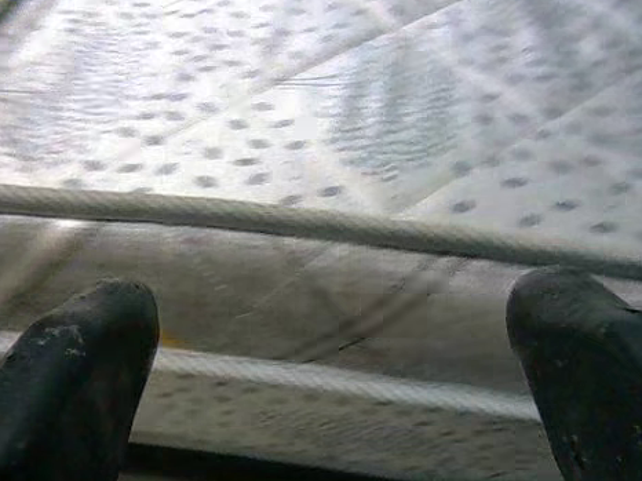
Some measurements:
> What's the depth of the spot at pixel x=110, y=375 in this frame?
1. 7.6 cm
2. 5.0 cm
1
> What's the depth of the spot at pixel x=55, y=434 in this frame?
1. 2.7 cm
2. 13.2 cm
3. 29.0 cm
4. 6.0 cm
4
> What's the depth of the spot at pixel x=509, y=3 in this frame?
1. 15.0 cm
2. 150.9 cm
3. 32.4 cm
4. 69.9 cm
3
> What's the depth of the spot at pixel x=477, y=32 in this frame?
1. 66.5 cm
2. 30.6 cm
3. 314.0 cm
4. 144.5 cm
2
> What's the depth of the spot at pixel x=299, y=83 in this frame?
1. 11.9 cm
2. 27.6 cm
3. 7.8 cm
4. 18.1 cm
2
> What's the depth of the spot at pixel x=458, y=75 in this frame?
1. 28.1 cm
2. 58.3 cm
1
